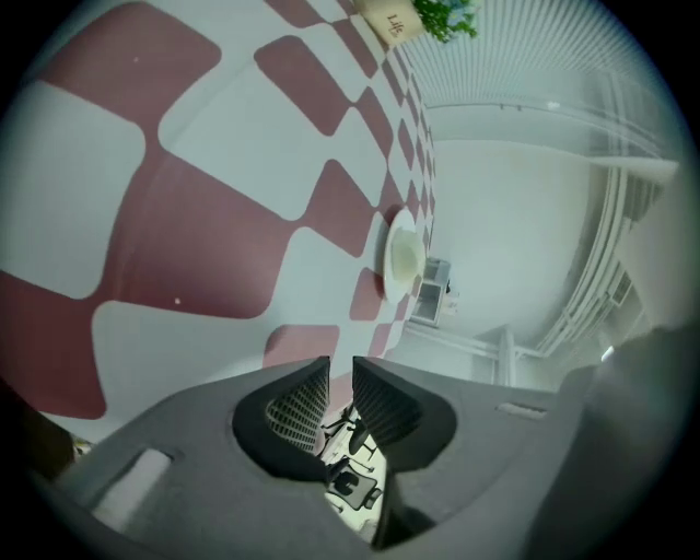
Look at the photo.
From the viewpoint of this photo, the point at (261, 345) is 9.7 centimeters away.
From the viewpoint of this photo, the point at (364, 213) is 16.7 centimeters away.
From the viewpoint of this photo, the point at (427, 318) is 259.4 centimeters away.
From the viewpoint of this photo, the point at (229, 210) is 6.9 centimeters away.
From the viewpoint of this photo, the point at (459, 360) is 245.0 centimeters away.
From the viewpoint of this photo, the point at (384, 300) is 25.4 centimeters away.
